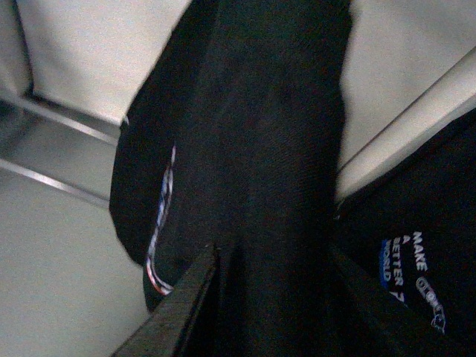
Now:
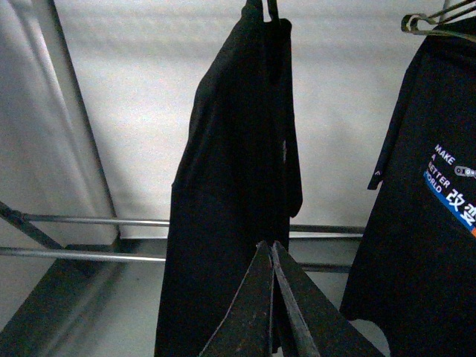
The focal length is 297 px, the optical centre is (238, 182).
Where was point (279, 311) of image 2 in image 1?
on the gripper
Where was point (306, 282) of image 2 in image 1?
on the gripper
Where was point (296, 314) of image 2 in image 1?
on the gripper
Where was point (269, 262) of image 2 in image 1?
on the gripper
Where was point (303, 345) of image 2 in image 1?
on the gripper
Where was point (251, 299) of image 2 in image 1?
on the gripper
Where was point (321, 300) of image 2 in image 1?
on the gripper
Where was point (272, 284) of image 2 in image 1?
on the gripper
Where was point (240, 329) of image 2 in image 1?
on the gripper
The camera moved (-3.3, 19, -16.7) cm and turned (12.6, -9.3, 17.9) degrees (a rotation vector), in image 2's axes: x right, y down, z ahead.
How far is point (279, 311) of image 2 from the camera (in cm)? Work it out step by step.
In image 1: it moves with the camera, so can't triangulate
Depth by eye ≈ 8.3 cm
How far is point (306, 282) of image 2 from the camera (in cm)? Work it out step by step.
In image 1: it moves with the camera, so can't triangulate
Depth by eye ≈ 7.8 cm
